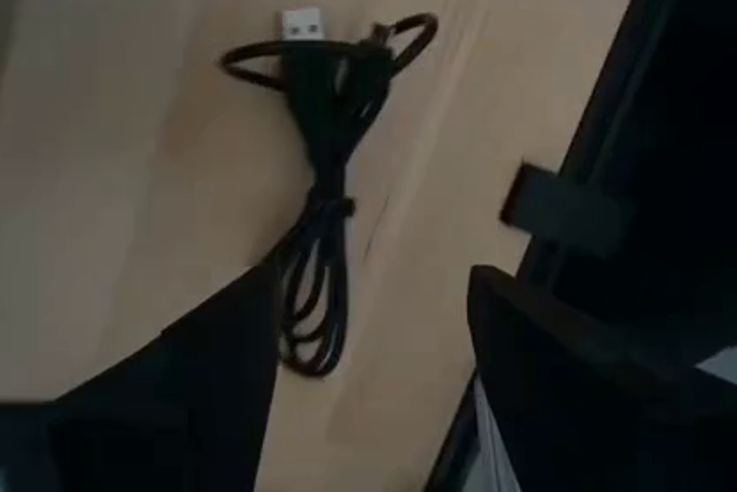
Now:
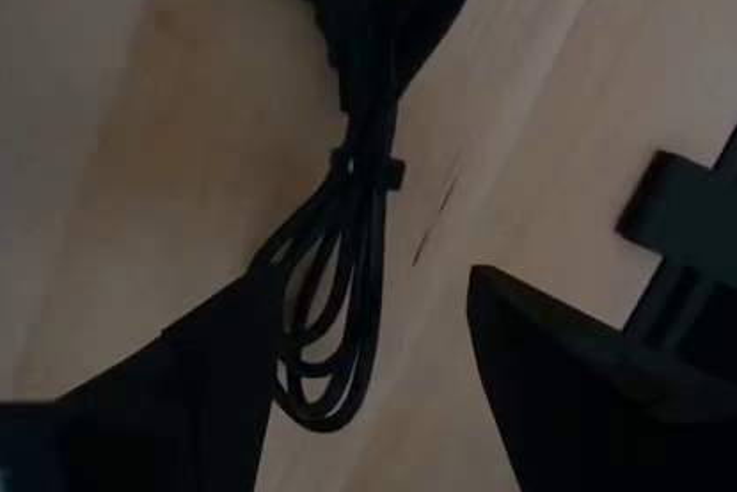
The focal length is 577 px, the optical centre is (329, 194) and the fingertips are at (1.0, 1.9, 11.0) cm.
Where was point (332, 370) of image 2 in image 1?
[319, 339]
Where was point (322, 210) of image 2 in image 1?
[303, 232]
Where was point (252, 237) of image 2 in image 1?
[254, 252]
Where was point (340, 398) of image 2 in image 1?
[325, 356]
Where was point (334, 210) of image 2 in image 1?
[309, 235]
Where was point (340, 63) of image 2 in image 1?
[308, 138]
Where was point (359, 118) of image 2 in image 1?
[323, 174]
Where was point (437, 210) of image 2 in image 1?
[377, 220]
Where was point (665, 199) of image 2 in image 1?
[528, 197]
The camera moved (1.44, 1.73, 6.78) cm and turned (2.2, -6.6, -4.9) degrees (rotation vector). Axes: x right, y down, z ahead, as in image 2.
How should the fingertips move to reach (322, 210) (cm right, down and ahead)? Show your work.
Same point in image 1: (303, 232)
Lens distortion: small
Corrected for the turn = (303, 232) rotated by (-2.2, 6.6, 4.9) degrees = (365, 255)
Shift in y = 255 - 210 = 45 px
Pixels from centre = 255 - 194 = 61 px
Depth = (focal length × move down - pixels from centre × move ahead) / shift = (577 × 1.73 - 61 × 6.78) / 45 = (998.21 - 413.58) / 45 = 584.63 / 45 = 13.0 cm
Right of the camera = (x - centre x) × depth / focal length = (322 - 329) × 13.0 / 577 = -0.2 cm
Down from the camera = (y - centre y) × depth / focal length = (210 - 194) × 13.0 / 577 = 0.4 cm
From the fingertips = (right, down, depth) - fingertips = (-0.2, 0.4, 13.0) - (1.0, 1.9, 11.0) = (-1.2, -1.5, 2.0) cm
Between the fingers? no
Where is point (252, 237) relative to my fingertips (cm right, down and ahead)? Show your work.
Same point in image 1: (254, 252)
Lens distortion: small
Corrected for the turn = (254, 252) rotated by (-2.2, 6.6, 4.9) degrees = (315, 270)
Shift in x = 315 - 252 = 63 px
Pixels from centre = 315 - 329 = -14 px
Depth = (focal length × move right - pixels from centre × move ahead) / shift = (577 × 1.44 - (-14) × 6.78) / 63 = (830.88 - (-94.92)) / 63 = 925.8 / 63 = 14.7 cm
Right of the camera = (x - centre x) × depth / focal length = (252 - 329) × 14.7 / 577 = -2.0 cm
Down from the camera = (y - centre y) × depth / focal length = (237 - 194) × 14.7 / 577 = 1.1 cm
From the fingertips = (right, down, depth) - fingertips = (-2.0, 1.1, 14.7) - (1.0, 1.9, 11.0) = (-3.0, -0.8, 3.7) cm
Between the fingers? no
